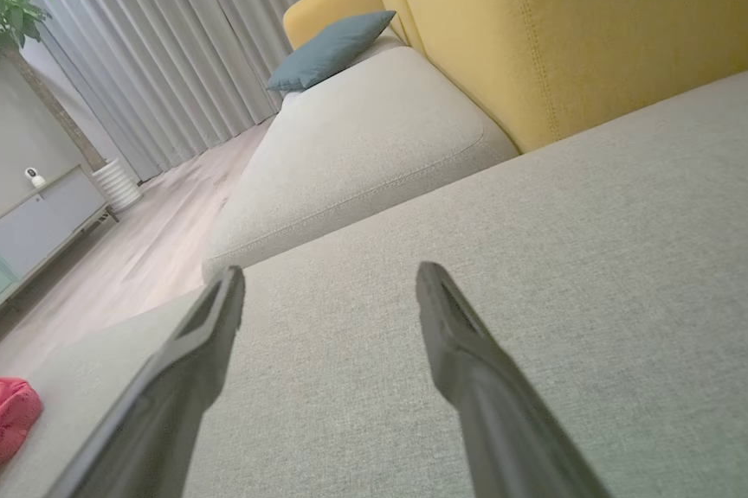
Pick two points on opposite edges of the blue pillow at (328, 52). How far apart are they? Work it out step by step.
Actual size ~ 51.7 cm
Opposite edges: (278, 90), (383, 11)
Size in pixels = sqrt((383 - 278)**2 + (90 - 11)**2) = 131 px
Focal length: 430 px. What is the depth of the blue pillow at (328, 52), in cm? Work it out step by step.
Distance from the camera = focal length * actual size / size in pixels = 430 * 51.7 / 131 = 169.7 cm
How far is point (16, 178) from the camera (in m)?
2.890
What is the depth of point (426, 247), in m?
0.358
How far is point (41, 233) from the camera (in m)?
2.526
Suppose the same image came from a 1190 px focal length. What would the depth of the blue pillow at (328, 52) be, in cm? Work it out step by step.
Distance from the camera = focal length * actual size / size in pixels = 1190 * 51.7 / 131 = 469.6 cm
